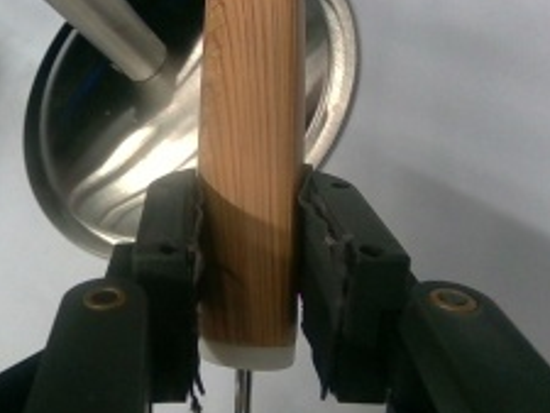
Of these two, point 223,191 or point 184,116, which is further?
point 184,116

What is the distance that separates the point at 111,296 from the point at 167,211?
0.070 feet

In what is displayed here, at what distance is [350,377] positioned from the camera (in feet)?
0.270

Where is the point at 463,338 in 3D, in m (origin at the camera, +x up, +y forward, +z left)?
(-0.016, 0.068, -0.022)

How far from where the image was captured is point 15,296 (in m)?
0.206

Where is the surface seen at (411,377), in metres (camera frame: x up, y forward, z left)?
(-0.023, 0.075, -0.018)

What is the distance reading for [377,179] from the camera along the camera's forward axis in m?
0.176

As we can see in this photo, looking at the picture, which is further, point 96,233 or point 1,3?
point 1,3

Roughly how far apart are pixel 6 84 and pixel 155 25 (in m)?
0.087

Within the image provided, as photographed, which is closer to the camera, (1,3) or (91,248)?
(91,248)

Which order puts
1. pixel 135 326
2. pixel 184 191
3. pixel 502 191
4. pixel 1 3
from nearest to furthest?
1. pixel 135 326
2. pixel 184 191
3. pixel 502 191
4. pixel 1 3

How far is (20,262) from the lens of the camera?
21.0 centimetres

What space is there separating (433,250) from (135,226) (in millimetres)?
103

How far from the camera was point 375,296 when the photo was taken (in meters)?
0.078

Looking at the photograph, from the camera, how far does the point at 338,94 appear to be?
18.5 cm

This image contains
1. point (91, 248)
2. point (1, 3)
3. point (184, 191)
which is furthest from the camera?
point (1, 3)

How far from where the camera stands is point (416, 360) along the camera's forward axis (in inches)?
2.80

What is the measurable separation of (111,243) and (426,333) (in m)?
0.150

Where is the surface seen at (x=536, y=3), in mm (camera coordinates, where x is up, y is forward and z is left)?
(64, 178, -81)

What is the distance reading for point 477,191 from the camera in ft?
0.547

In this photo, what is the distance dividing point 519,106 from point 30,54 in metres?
0.212

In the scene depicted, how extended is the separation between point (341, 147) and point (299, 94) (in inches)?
3.14

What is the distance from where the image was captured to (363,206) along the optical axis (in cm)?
9.3
